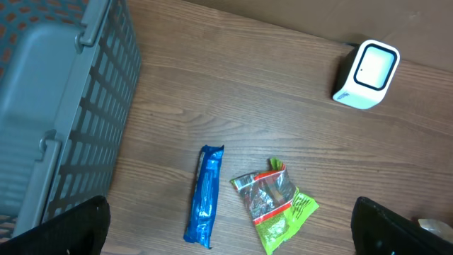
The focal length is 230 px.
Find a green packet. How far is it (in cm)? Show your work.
Pixel: (280, 207)
Opposite edges: (251, 216), (299, 191)
Apparent size = √((299 - 251)² + (216 - 191)²) = 54 px
True size ≈ 11.0 cm
Depth = focal length · true size / apparent size = 230 · 11.0 / 54 = 46.9 cm
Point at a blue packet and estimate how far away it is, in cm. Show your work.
Pixel: (199, 230)
Opposite edges: (194, 193), (217, 197)
Apparent size = √((217 - 194)² + (197 - 193)²) = 23 px
True size ≈ 4.4 cm
Depth = focal length · true size / apparent size = 230 · 4.4 / 23 = 44.0 cm
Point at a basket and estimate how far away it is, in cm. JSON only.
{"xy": [64, 100], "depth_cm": 20.6}
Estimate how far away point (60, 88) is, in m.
0.446
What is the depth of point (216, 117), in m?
0.495
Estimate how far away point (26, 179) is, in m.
0.414
